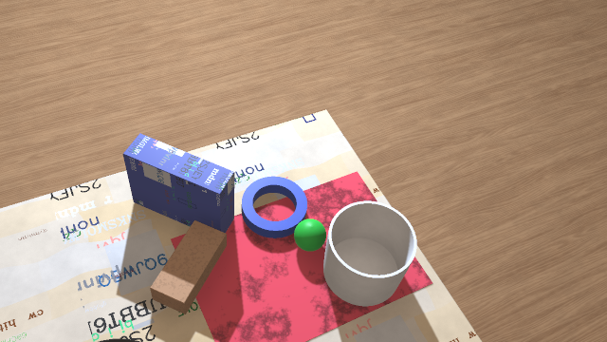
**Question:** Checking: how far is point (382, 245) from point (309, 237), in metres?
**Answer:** 0.136

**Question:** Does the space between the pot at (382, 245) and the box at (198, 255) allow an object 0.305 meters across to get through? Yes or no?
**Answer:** no

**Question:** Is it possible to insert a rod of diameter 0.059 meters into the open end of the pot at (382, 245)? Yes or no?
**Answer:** yes

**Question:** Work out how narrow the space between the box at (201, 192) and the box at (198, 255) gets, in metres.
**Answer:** 0.006

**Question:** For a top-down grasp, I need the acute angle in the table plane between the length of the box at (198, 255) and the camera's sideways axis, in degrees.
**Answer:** 67

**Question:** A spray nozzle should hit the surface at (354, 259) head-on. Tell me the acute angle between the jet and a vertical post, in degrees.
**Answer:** 0

